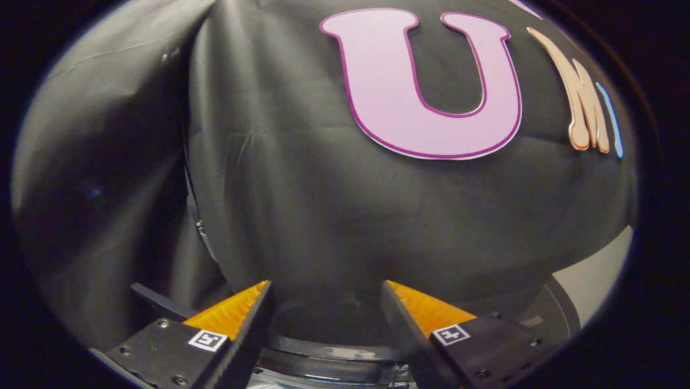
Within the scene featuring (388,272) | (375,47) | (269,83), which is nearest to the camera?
(375,47)

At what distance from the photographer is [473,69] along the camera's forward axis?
173 millimetres

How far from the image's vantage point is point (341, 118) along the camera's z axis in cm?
22.9

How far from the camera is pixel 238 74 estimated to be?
21.8 cm

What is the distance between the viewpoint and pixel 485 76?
0.563 ft

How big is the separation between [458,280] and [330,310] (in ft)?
0.665

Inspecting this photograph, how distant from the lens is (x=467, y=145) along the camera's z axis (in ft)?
0.679

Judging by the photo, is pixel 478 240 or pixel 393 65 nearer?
pixel 393 65

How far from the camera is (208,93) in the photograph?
8.63 inches

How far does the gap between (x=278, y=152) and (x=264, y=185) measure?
5.3 cm

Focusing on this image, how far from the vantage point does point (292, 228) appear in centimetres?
27.7

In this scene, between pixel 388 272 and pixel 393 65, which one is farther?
pixel 388 272

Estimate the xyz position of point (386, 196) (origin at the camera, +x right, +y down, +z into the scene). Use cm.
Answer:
(4.8, 0.2, 24.6)

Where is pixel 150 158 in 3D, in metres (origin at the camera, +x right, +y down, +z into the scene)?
(-0.276, -0.062, 0.207)

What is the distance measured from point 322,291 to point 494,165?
0.307m

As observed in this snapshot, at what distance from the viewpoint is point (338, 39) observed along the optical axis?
189mm

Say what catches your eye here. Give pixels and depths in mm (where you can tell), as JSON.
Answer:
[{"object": "dark raised lid", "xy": [554, 313]}, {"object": "black cloth wall", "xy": [312, 205], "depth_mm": 265}, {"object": "washing machine", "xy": [331, 355]}]

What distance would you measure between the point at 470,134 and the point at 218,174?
0.318 metres
